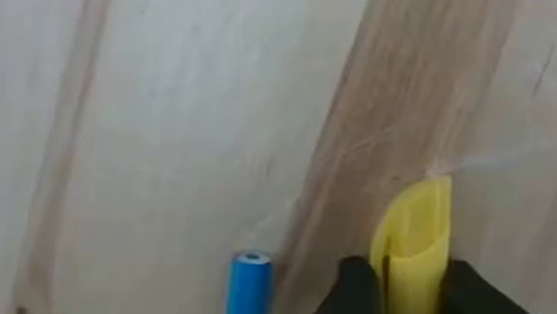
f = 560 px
camera depth of the blue stick at (247, 307) ... 94mm.
camera depth of the yellow stick at (407, 251) ... 90mm.
camera depth of the spot at pixel (45, 81) ... 95mm.
camera depth of the spot at pixel (511, 146) ... 88mm.
camera depth of the spot at pixel (329, 4) ... 88mm.
